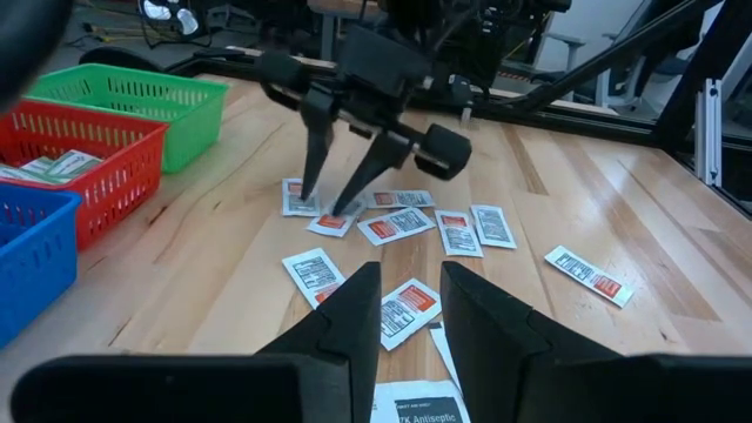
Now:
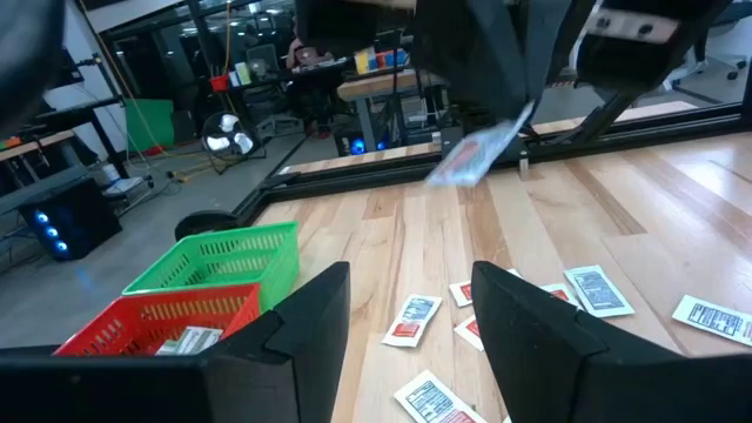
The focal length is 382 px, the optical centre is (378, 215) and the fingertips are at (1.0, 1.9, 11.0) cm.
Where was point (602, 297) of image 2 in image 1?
[494, 231]
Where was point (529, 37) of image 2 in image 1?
out of view
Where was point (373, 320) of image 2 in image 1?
[279, 198]
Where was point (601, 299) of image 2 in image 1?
[493, 232]
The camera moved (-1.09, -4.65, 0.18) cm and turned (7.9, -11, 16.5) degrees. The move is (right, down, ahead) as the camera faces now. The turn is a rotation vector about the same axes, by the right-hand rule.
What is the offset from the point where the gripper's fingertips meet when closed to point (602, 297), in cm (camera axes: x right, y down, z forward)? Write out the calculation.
Match in image 1: (494, 231)
Lens distortion: small
Corrected for the turn = (494, 231) rotated by (-7.9, 11, -16.5) degrees = (589, 239)
Shift in y = 239 - 297 = -58 px
Pixels from centre = 239 - 215 = 24 px
Depth = (focal length * move down - pixels from centre * move ahead) / shift = (382 * (-4.65) - 24 * 0.18) / (-58) = (-1776.3 - 4.32) / (-58) = -1780.62 / (-58) = 30.7 cm
Right of the camera ≈ 18.2 cm
Down from the camera ≈ 6.7 cm
From the fingertips = (right, down, depth) - fingertips = (18.2, 6.7, 30.7) - (1.0, 1.9, 11.0) = (17.2, 4.8, 19.7) cm
Is that point where the fingertips would close? no
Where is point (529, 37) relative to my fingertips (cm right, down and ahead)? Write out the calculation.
Match in image 1: out of view, so can't triangulate
Depth ≈ 13.2 cm
Right of the camera = (x - centre x) * depth / focal length = (529 - 378) * 13.2 / 382 = 5.2 cm
Down from the camera = (y - centre y) * depth / focal length = (37 - 215) * 13.2 / 382 = -6.2 cm
From the fingertips = (right, down, depth) - fingertips = (5.2, -6.2, 13.2) - (1.0, 1.9, 11.0) = (4.2, -8.1, 2.2) cm
Is that point where the fingertips would close? no
